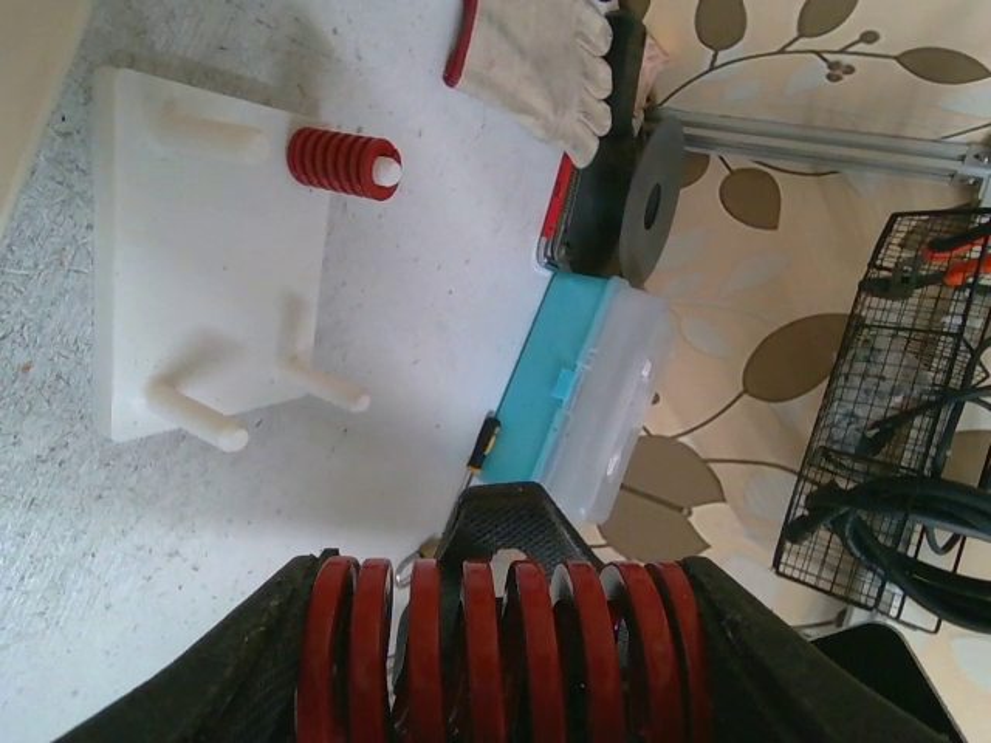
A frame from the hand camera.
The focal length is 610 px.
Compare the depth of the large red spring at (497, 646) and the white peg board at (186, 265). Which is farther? the white peg board
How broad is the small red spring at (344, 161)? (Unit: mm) 29 millimetres
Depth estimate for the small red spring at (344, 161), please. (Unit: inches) 11.5 inches
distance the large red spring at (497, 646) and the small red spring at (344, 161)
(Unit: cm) 26.8 centimetres
